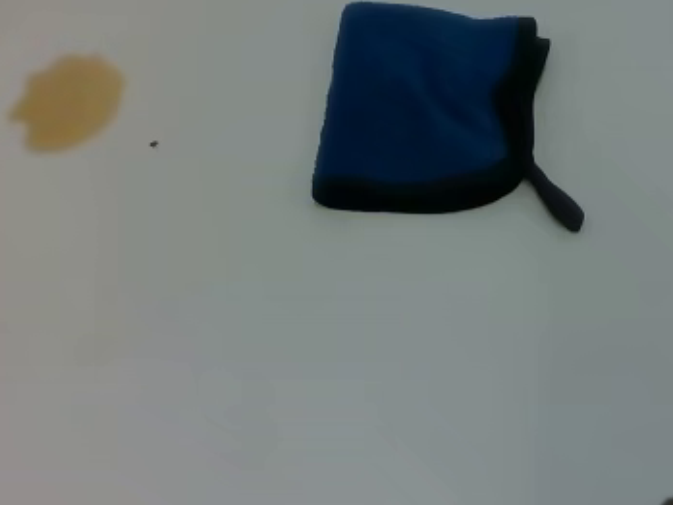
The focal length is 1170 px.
Give me the depth of the rag at (421, 106).
A. 50.4in
B. 34.1in
C. 74.4in
D. 23.1in
D
To grasp the stain at (68, 105), what opening width is needed?
A. 0.9in
B. 2.2in
C. 1.4in
D. 0.6in
B
How far is the stain at (68, 105) from where the picture was taken?
A. 45.6in
B. 12.3in
C. 6.4in
D. 23.7in
D
